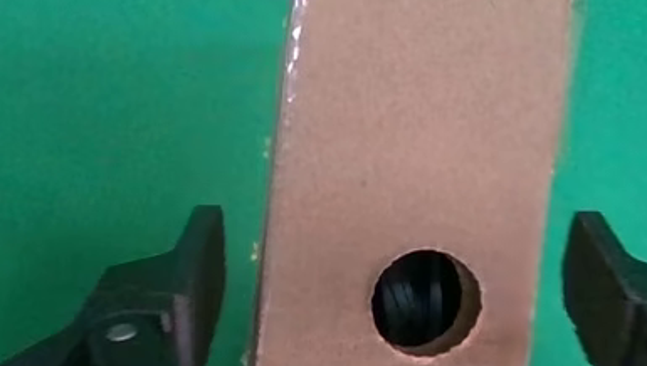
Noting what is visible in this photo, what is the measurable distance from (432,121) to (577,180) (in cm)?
25.9

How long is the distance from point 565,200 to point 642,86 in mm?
74

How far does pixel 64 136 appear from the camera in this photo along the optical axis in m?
0.389

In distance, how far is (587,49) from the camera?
1.264 feet

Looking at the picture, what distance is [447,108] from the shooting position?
15.2 cm

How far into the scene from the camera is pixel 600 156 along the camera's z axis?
0.385 m

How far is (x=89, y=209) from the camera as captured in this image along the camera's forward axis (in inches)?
15.29

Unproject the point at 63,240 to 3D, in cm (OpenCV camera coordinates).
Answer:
(-13.6, 3.1, 38.8)

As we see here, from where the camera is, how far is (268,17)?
388 mm

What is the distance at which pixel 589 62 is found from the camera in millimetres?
385

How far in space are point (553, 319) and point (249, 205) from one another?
173 mm

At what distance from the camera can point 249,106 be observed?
38.8 cm

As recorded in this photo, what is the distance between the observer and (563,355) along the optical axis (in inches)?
15.13

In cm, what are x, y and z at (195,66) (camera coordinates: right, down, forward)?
(-6.6, -6.1, 38.9)

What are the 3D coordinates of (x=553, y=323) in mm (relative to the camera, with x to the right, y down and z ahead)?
(123, 75, 385)
